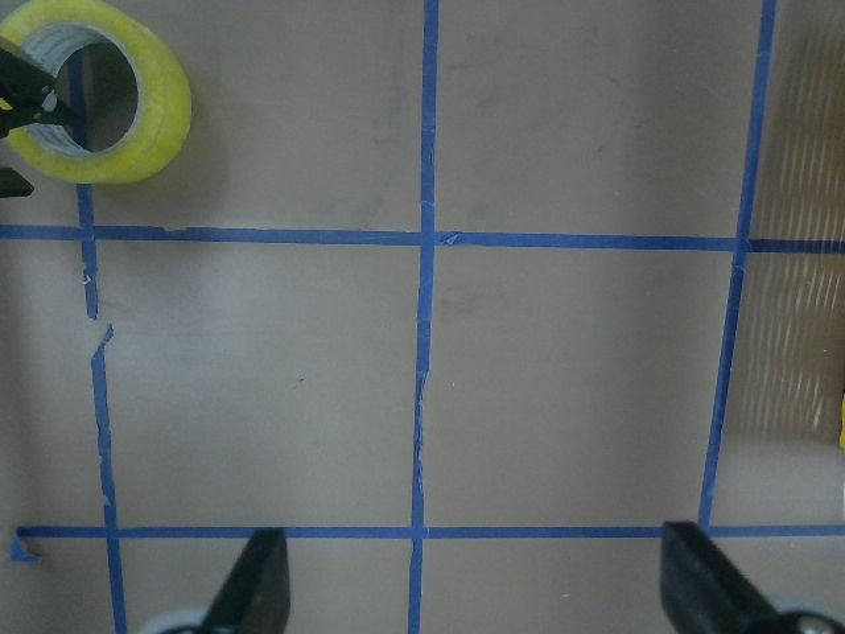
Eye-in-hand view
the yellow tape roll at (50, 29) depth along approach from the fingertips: 235 millimetres
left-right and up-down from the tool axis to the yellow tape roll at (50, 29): left by 244 millimetres / up by 215 millimetres
